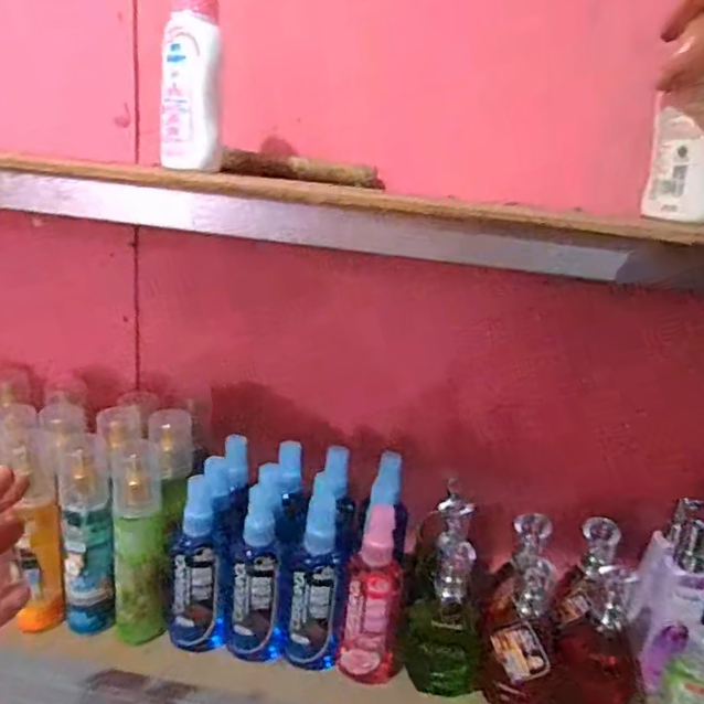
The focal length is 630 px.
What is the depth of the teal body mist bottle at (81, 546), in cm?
49.6
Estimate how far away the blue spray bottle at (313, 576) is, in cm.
48.9
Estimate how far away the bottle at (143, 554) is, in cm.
49.9
